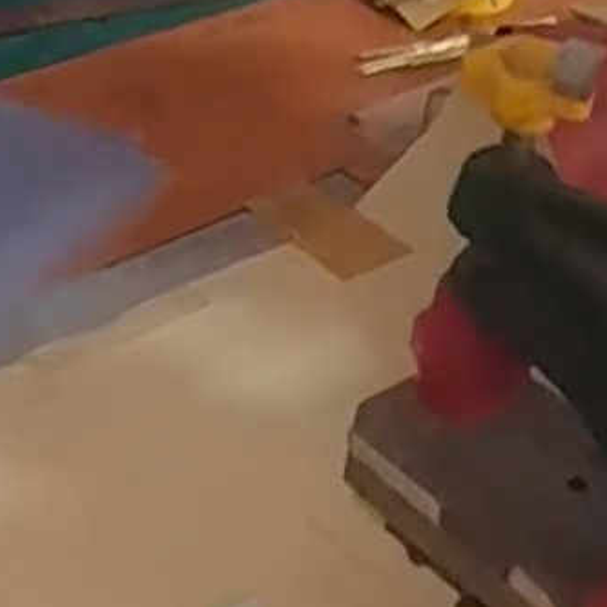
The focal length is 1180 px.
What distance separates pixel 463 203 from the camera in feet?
1.23

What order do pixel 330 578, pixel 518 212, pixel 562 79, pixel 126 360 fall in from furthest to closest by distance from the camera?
pixel 126 360 → pixel 330 578 → pixel 518 212 → pixel 562 79

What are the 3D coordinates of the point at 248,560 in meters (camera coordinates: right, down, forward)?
(-0.022, 0.103, 0.479)

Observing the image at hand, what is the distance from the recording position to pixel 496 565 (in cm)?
39.4

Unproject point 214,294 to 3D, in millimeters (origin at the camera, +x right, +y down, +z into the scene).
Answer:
(-48, -5, 632)

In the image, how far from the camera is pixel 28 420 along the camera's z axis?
0.52m

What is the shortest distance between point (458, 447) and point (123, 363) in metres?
0.21

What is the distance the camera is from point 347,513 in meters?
0.51

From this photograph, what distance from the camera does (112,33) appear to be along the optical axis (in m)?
0.93

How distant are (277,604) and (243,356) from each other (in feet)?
0.52

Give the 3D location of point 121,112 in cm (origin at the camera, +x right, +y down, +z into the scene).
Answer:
(-13.7, -14.5, 88.3)

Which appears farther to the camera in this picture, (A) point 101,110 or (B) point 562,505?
(A) point 101,110

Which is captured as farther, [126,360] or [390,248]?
[390,248]

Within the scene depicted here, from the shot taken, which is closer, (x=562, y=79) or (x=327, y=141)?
(x=562, y=79)

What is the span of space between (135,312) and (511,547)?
27.5 cm

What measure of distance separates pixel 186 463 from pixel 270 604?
7.9 cm

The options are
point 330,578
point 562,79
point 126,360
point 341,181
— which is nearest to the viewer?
point 562,79

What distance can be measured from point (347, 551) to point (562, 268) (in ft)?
0.61

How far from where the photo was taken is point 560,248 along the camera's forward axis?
0.36 metres

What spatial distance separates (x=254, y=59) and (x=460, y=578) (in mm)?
566

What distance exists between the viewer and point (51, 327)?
62.2 cm

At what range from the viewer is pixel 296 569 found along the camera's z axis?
0.48 m

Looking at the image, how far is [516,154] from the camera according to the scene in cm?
35.5
